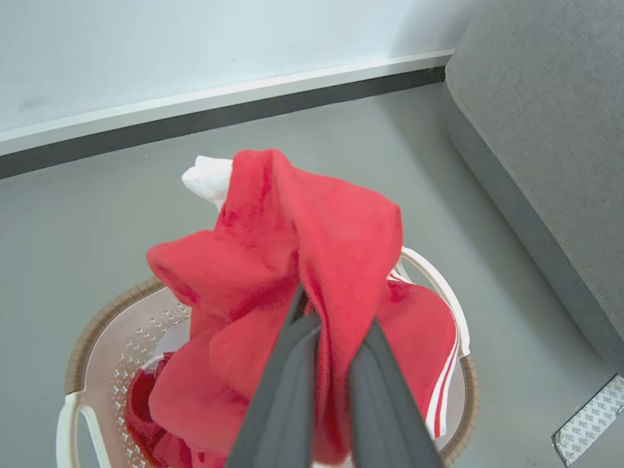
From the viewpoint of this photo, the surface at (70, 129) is 38.7 cm away.
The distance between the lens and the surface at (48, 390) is 32.9 cm.
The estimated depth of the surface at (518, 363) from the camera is 43.5 cm.
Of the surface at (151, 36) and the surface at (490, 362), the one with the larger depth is the surface at (490, 362).
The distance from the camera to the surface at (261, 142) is 49.7 cm.
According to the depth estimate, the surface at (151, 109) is 40.9 cm from the camera.
